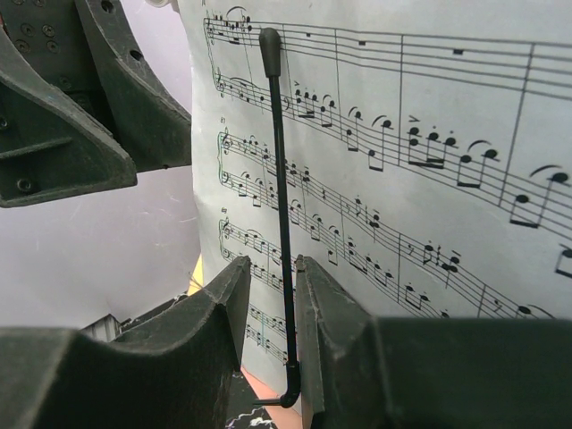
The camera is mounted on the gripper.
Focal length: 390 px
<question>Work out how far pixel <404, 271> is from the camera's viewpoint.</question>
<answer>0.097 m.</answer>
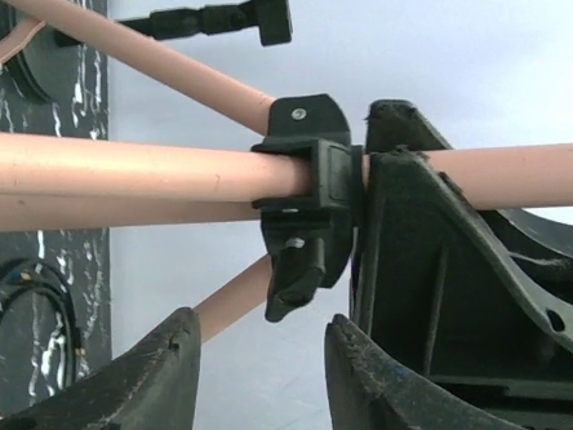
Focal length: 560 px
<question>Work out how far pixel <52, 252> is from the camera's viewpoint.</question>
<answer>0.498 m.</answer>
